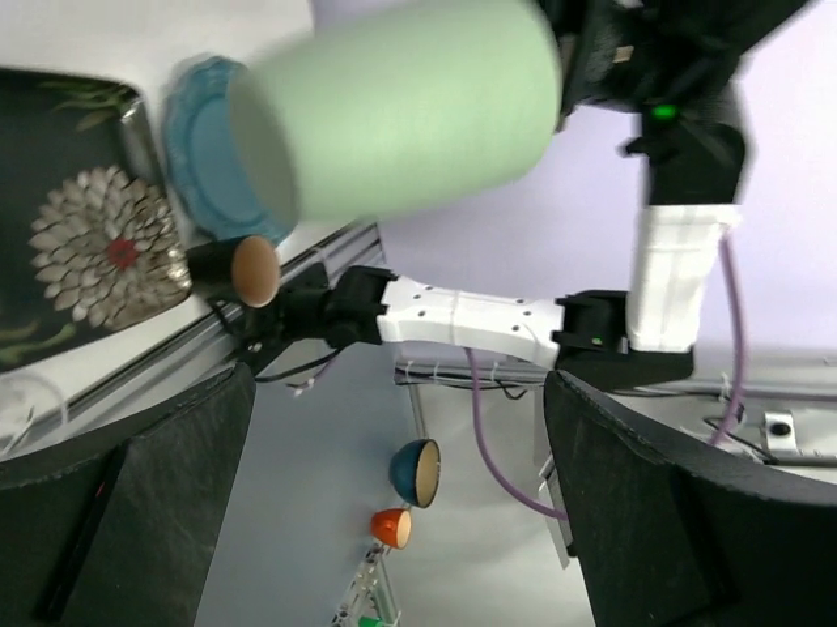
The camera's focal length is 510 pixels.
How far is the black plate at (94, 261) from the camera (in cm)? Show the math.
Real size ≈ 20.3 cm
Edges: (94, 79), (94, 340)
Apparent size = 340 - 79 = 261 px
Depth = focal length × real size / apparent size = 510 × 20.3 / 261 = 39.7 cm
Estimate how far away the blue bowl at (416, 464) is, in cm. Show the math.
Real size ≈ 11.2 cm
Edges: (415, 440), (415, 506)
Apparent size = 506 - 440 = 66 px
Depth = focal length × real size / apparent size = 510 × 11.2 / 66 = 86.5 cm
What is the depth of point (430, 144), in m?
0.174
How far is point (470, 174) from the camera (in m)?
0.194
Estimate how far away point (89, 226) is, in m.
0.406
